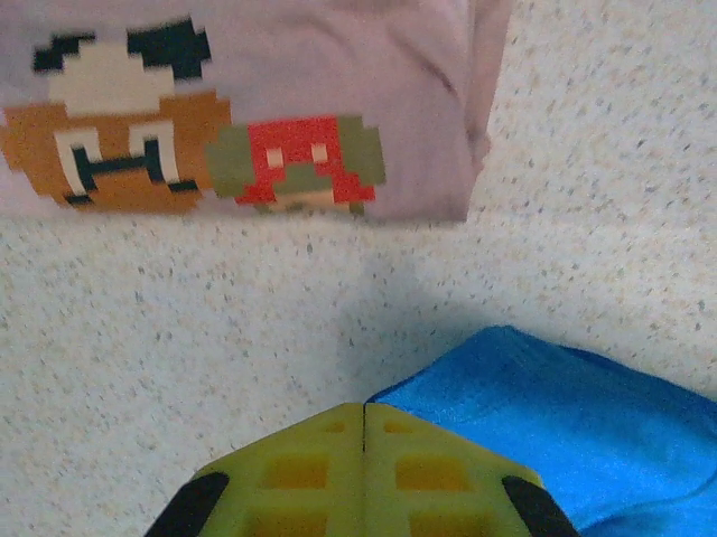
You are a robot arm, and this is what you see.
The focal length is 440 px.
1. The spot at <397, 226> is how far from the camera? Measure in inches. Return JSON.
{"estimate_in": 9.4}
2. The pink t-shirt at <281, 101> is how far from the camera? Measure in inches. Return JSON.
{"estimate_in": 7.8}
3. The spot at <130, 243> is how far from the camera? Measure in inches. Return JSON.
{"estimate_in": 9.8}
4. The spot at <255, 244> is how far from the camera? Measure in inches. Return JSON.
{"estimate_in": 9.6}
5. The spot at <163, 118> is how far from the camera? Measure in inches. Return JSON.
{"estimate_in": 7.8}
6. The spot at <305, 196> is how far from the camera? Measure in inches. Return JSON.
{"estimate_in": 8.0}
